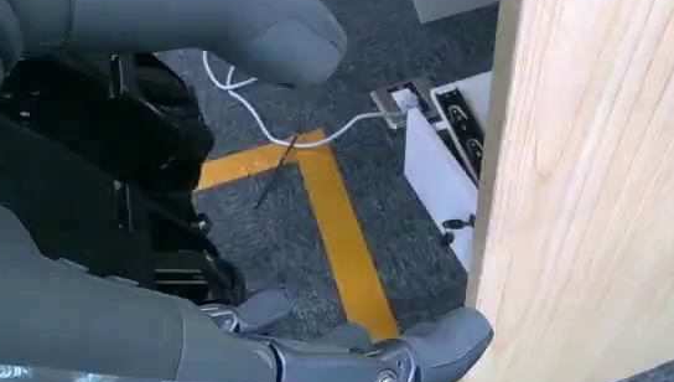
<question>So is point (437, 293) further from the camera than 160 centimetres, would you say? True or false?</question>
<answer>false</answer>
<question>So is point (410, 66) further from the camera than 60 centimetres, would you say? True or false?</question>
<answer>true</answer>
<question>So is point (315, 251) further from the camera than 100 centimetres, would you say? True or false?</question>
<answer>false</answer>
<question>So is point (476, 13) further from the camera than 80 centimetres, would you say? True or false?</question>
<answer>true</answer>
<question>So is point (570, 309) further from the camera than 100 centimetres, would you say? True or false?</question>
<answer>false</answer>
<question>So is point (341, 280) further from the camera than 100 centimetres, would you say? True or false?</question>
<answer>false</answer>
